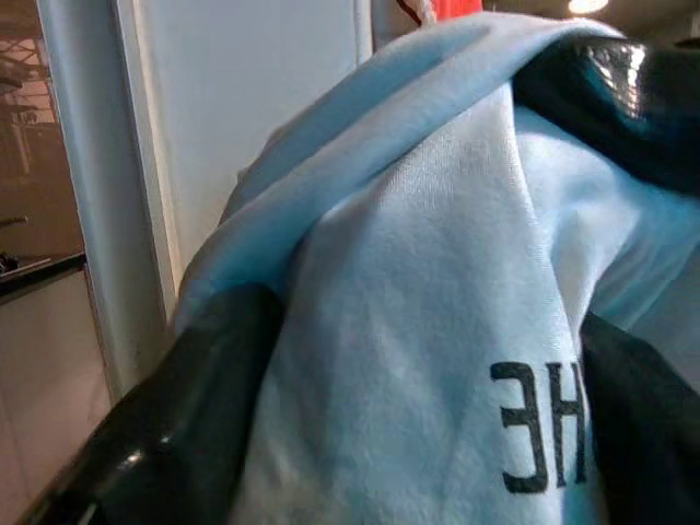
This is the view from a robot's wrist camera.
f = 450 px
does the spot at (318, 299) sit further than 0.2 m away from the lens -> No
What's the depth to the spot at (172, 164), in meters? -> 0.273
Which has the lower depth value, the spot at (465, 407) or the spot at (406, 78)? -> spot at (465, 407)
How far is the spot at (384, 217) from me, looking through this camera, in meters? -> 0.072
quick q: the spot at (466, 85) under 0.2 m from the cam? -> Yes
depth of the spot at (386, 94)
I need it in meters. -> 0.089
